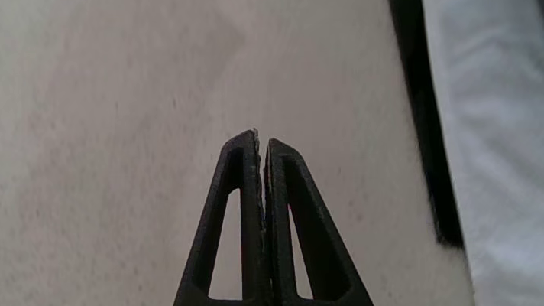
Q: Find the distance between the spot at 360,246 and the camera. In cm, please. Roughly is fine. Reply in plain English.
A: About 31 cm from the camera.
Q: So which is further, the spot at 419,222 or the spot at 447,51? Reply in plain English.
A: That's the spot at 447,51.
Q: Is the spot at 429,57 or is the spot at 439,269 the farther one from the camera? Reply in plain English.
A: Probably the spot at 429,57.
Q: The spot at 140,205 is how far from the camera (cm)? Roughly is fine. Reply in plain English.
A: That's 30 cm.
